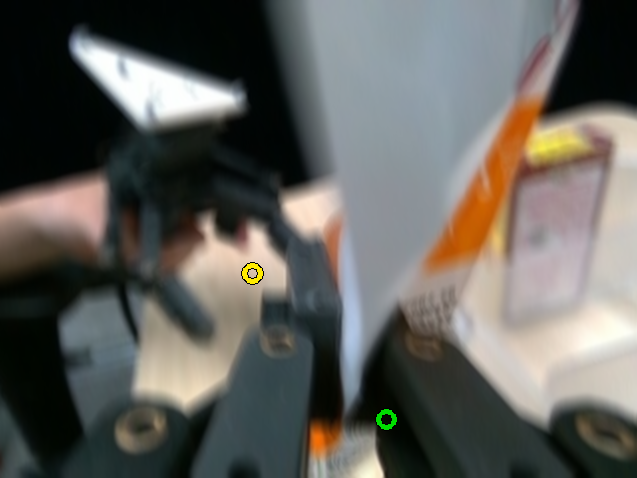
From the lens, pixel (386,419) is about 3.0 inches away.
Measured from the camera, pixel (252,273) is 16.2 inches away.
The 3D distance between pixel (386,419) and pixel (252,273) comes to 13.5 inches.
